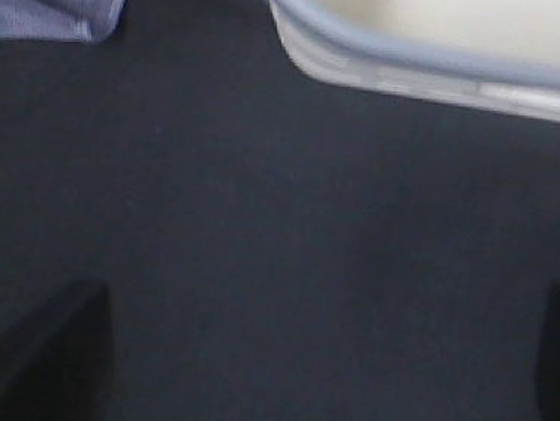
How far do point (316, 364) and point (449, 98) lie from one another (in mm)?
157

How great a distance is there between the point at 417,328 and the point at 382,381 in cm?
3.3

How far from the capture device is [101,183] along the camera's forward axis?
388 millimetres

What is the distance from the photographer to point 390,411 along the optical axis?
40.3 cm

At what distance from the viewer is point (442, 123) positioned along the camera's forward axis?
0.397 metres

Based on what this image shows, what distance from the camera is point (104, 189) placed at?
15.28 inches

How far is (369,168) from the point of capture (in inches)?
15.58

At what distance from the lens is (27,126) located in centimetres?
38.4

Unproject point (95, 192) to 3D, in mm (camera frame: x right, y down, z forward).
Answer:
(-93, -10, 388)

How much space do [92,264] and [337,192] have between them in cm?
13.0

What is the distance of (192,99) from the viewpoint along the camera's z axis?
388 millimetres

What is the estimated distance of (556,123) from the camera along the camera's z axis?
40.0 cm

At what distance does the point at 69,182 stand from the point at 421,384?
0.690 ft

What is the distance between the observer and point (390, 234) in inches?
15.68

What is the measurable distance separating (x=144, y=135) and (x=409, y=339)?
175 millimetres

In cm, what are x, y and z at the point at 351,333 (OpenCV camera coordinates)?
(3.8, 6.4, 40.0)

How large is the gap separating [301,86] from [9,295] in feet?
0.590

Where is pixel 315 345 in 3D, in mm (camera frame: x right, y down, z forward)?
(19, 70, 399)
